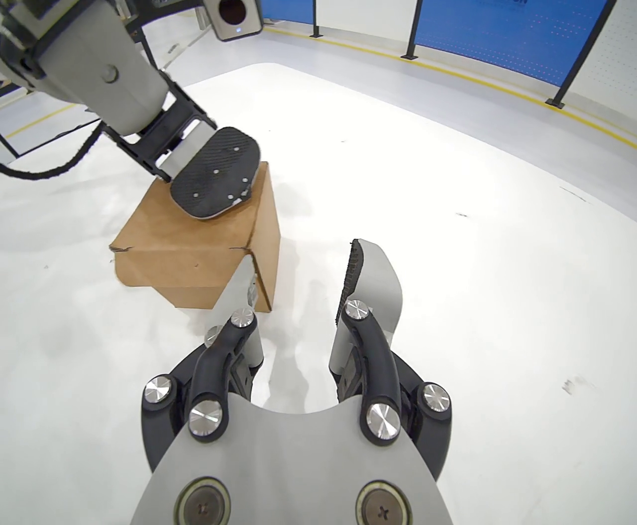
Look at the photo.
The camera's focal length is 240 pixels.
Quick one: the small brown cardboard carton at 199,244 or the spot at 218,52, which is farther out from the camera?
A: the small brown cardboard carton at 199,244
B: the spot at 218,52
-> B
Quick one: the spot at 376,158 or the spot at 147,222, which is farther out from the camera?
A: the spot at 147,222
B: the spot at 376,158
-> B
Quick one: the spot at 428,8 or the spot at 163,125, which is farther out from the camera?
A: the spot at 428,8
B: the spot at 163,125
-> A
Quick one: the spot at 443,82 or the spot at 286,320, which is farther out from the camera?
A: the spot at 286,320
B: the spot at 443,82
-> B
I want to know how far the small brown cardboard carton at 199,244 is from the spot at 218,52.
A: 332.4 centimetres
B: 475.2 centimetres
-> A
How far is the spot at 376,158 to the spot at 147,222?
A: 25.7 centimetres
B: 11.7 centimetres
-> A
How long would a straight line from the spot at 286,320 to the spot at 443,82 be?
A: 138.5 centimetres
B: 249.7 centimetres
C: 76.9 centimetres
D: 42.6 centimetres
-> B
